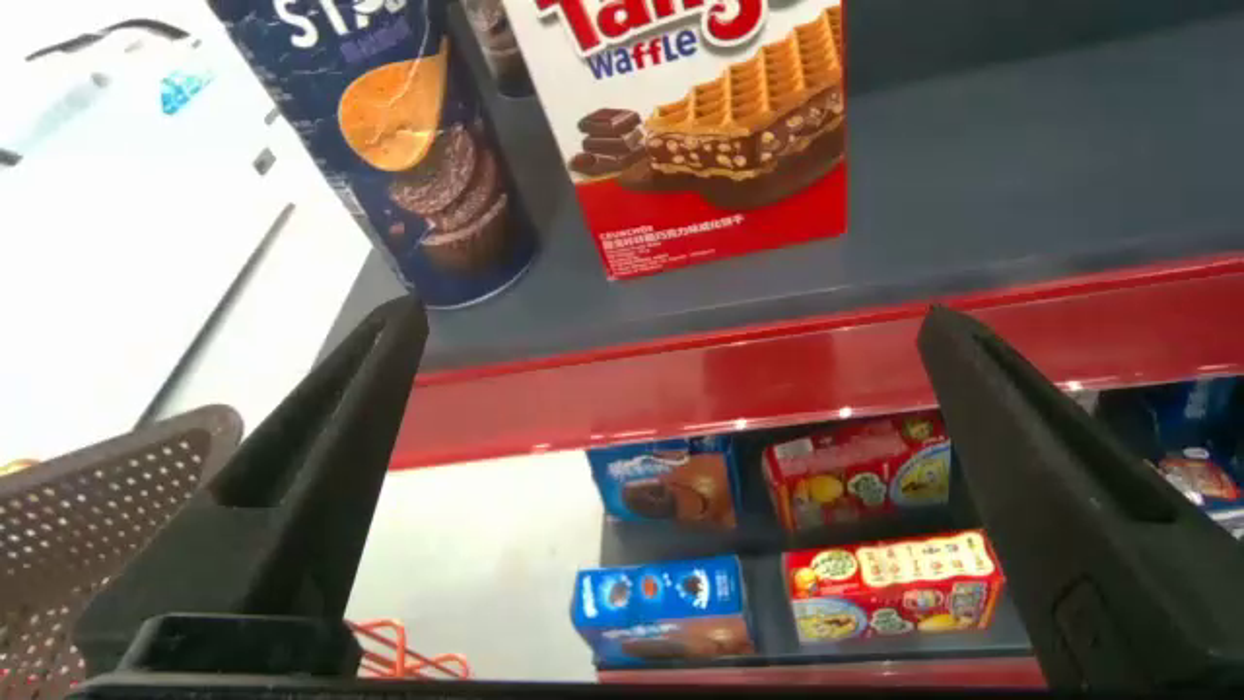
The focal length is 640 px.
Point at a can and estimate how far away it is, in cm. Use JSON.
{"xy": [364, 76], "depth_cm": 21.7}
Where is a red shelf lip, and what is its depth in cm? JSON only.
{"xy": [1124, 327], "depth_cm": 20.4}
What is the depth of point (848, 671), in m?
0.500
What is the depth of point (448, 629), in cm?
83.6
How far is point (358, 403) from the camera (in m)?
0.096
